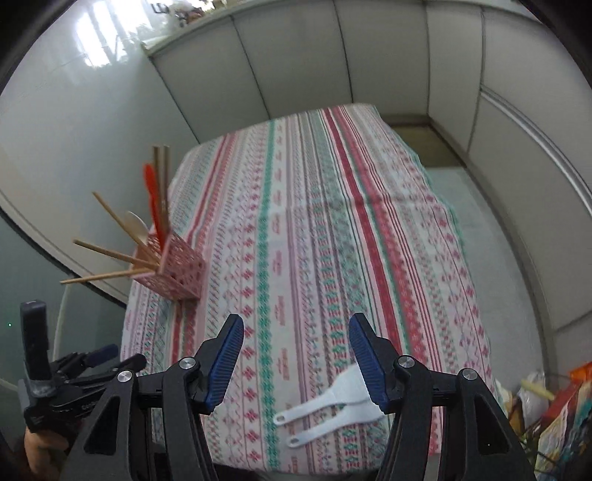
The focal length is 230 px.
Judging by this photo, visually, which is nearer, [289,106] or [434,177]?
[434,177]

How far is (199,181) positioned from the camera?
510mm

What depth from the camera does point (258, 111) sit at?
90.6 centimetres

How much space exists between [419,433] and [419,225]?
12.80 inches

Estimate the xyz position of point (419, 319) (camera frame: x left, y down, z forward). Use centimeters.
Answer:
(-15.4, 7.4, 25.1)

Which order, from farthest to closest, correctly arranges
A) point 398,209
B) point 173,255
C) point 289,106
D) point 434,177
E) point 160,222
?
point 289,106, point 434,177, point 398,209, point 173,255, point 160,222

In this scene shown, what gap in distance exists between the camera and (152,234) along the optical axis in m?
0.286

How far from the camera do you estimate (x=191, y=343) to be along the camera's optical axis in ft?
0.986

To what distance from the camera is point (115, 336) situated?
15.19 inches

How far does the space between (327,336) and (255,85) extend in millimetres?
1034

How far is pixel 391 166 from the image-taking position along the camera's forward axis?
1.278 ft

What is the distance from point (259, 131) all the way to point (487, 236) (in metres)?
0.817

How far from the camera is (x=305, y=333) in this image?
27.8cm

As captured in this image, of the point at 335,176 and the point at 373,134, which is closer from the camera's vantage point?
the point at 335,176

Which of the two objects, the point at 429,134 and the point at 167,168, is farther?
the point at 429,134

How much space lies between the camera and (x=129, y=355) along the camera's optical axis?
0.303 meters

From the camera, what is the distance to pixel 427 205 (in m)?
0.320

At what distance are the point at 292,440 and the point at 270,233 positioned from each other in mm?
304

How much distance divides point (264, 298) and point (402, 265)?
0.642 ft

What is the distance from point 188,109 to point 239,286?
3.376ft

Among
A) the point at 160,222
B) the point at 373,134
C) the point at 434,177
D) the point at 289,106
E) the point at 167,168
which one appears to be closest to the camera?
the point at 167,168

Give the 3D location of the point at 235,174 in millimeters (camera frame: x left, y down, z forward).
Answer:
(142, -195, 484)

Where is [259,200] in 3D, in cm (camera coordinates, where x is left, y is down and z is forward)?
(7.3, -11.4, 42.0)
